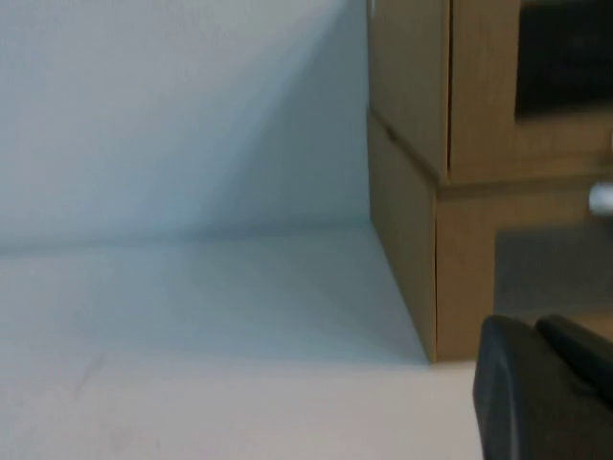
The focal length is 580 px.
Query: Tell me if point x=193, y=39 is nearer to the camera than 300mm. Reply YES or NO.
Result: NO.
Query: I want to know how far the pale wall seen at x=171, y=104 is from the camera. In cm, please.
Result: ~59.8cm.
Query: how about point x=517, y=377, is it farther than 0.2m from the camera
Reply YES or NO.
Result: NO.
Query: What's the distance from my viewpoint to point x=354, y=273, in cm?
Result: ~53.8cm.
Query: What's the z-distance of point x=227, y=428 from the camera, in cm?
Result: ~35.5cm.
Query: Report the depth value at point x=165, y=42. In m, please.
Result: ~0.574m.
